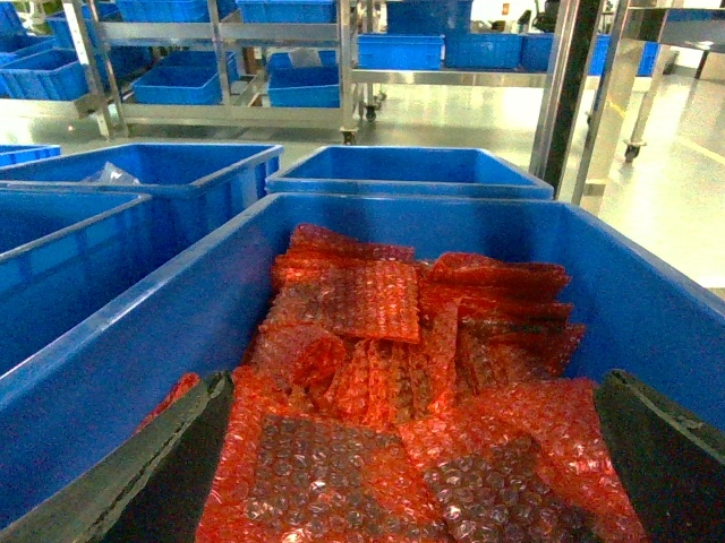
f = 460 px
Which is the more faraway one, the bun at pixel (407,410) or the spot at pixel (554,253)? not in the image
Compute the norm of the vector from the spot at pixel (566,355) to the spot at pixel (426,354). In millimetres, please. 148 millimetres
